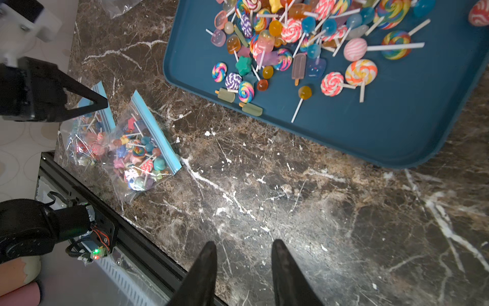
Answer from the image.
TCP correction for the blue zip strip at (148, 118): left by 17.2 centimetres, up by 0.1 centimetres
Up/down (gripper camera) from the gripper's centerline to the blue tray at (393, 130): up
the ziploc bag at (143, 162) fingertip range: 27.3 centimetres
lateral gap from the gripper to the blue tray: right by 15.3 centimetres
range to the blue tray: 17.6 centimetres
